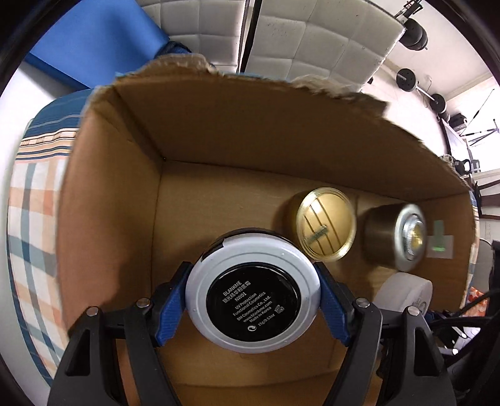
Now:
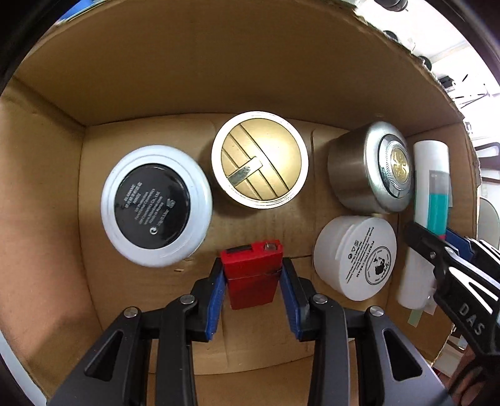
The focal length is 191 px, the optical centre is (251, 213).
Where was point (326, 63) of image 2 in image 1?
[386, 164]
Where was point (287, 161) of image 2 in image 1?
[343, 228]
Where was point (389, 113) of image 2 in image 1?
[415, 190]
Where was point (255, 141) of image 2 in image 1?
[326, 212]
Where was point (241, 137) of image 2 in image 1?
[317, 208]
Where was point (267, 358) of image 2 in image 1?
[293, 372]
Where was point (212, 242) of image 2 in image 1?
hidden
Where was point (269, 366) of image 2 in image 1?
[292, 380]
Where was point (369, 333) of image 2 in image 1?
on the gripper
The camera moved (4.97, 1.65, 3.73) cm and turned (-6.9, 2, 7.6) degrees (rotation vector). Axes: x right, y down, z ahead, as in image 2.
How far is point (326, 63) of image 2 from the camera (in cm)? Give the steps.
In image 1: (386, 164)
Lens distortion: too large to triangulate
Depth by eye ≈ 7.1 cm
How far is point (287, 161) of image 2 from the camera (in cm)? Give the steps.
In image 1: (343, 228)
Lens distortion: too large to triangulate
Depth by eye ≈ 11.1 cm
